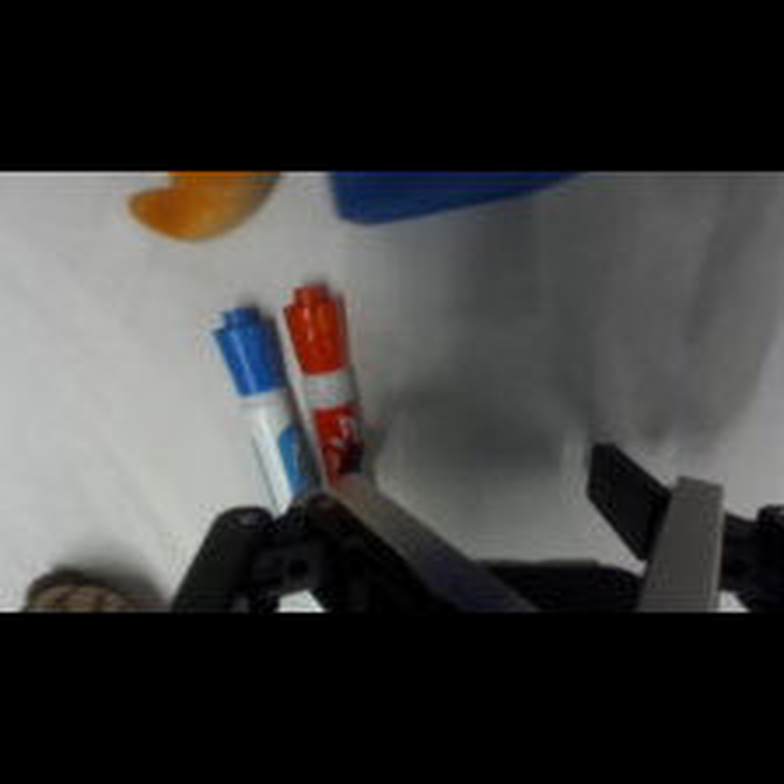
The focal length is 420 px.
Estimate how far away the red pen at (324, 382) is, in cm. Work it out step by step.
Actual size ≈ 1.6 cm
Opposite edges: (306, 387), (350, 377)
Size in pixels = √((350 − 306)² + (387 − 377)²) = 45 px
Depth = focal length × actual size / size in pixels = 420 × 1.6 / 45 = 14.9 cm
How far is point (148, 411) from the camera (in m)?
0.160
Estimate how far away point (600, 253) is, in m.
0.134
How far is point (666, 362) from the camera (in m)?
0.142
